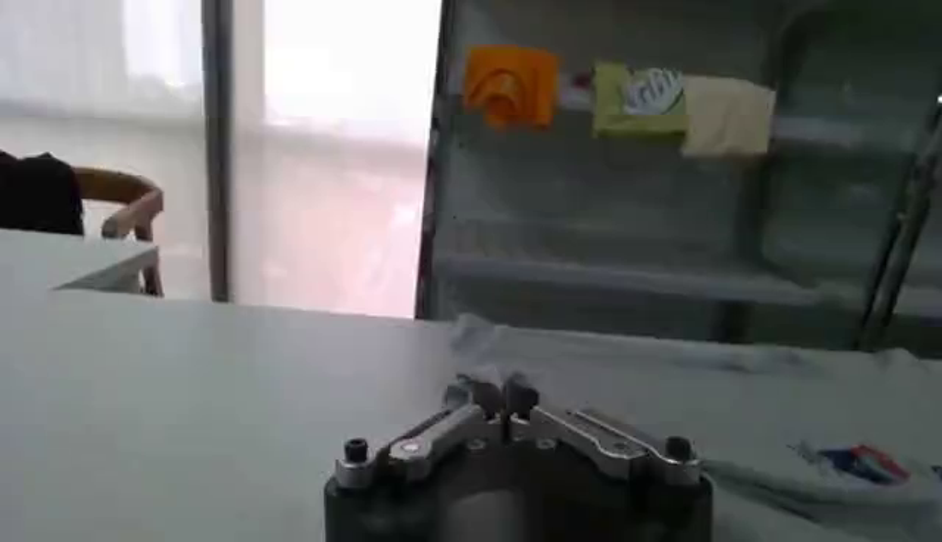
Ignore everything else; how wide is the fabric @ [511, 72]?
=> 180 millimetres
